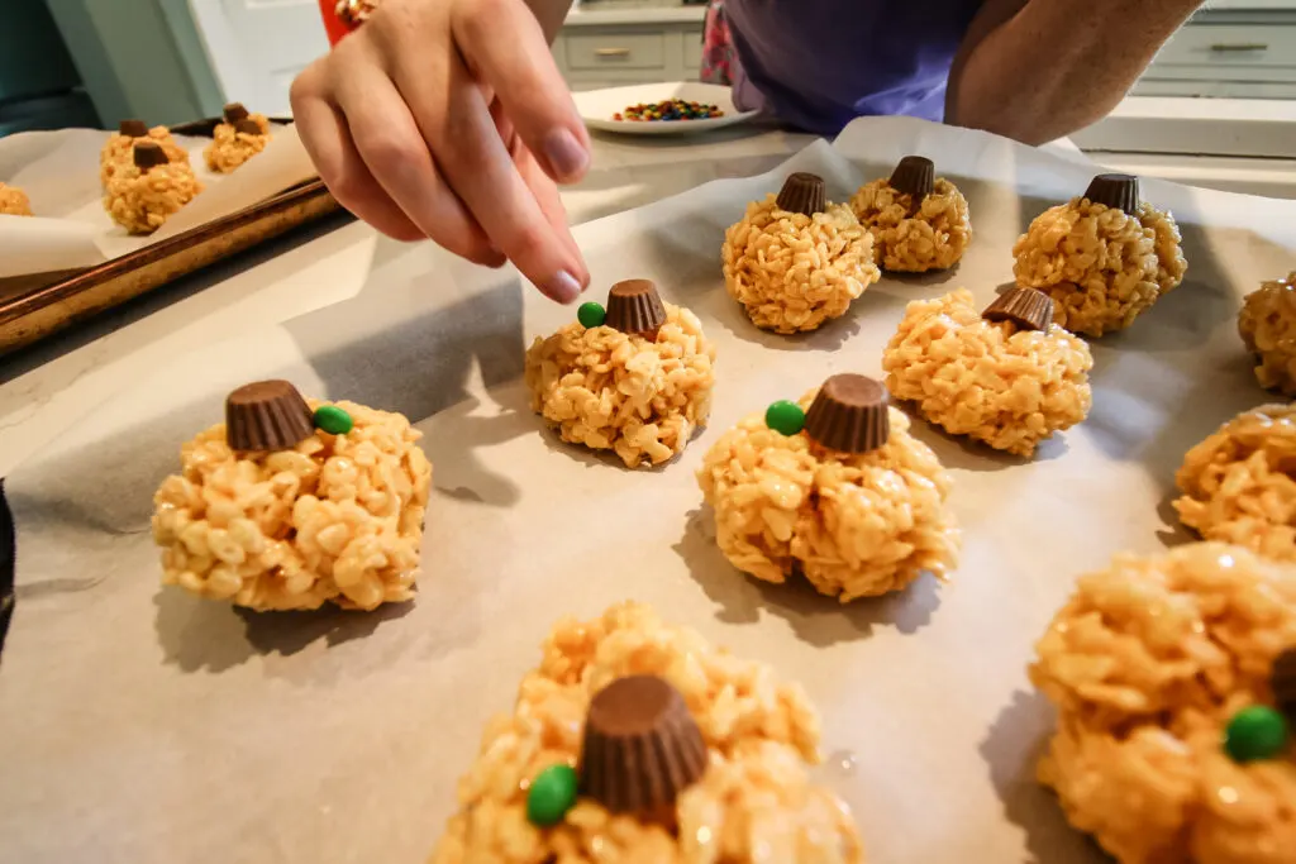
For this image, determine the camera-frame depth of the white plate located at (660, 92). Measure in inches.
34.5 in.
